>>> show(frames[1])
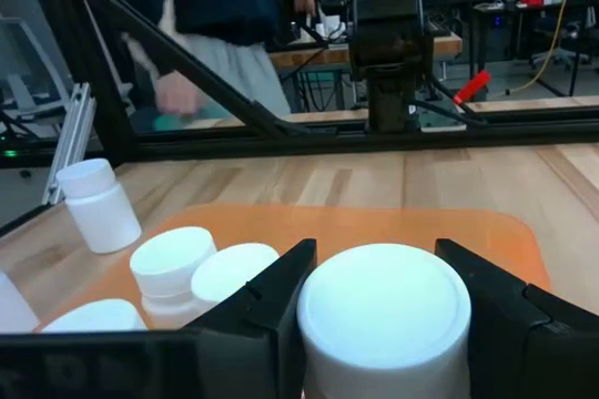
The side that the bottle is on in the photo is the left.
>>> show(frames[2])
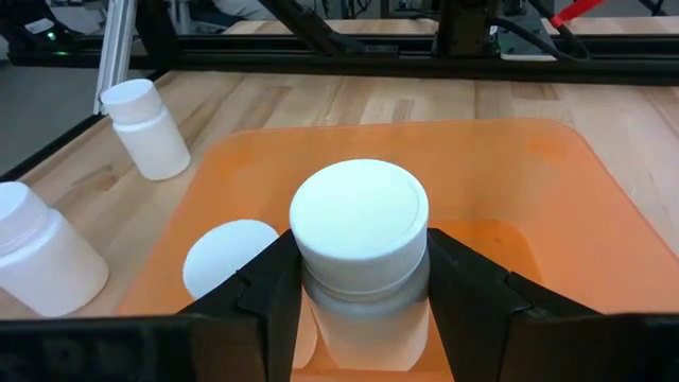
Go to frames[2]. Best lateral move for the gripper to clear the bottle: right.
